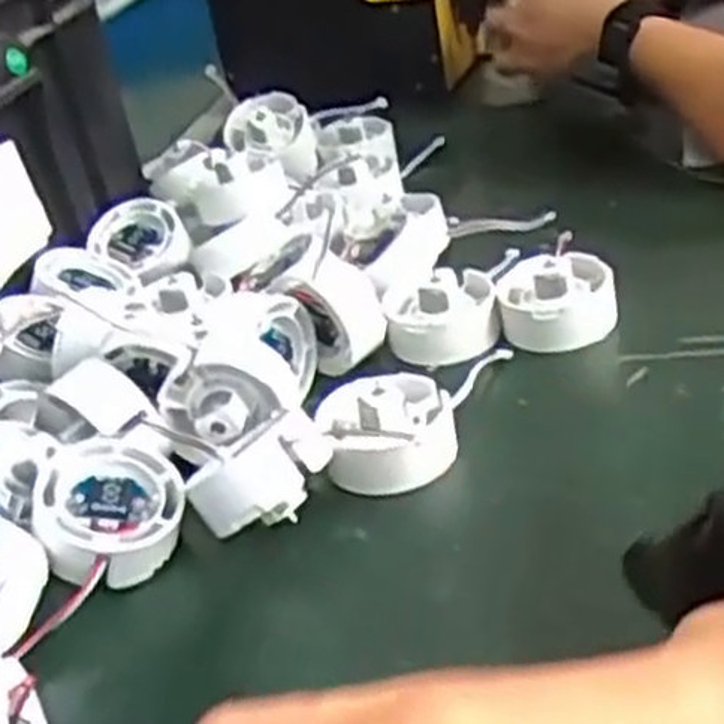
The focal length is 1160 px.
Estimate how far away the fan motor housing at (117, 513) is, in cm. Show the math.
Edge pixels: (30, 513), (184, 513)
True size ~ 6.0 cm
Apparent size = 184 - 30 = 154 px
Depth = focal length * true size / apparent size = 1160 * 6.0 / 154 = 45.2 cm
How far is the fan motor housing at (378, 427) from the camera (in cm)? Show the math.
Edge pixels: (315, 421), (455, 422)
True size ~ 5.7 cm
Apparent size = sqrt((455 - 315)**2 + (422 - 421)**2) = 140 px
Depth = focal length * true size / apparent size = 1160 * 5.7 / 140 = 47.2 cm
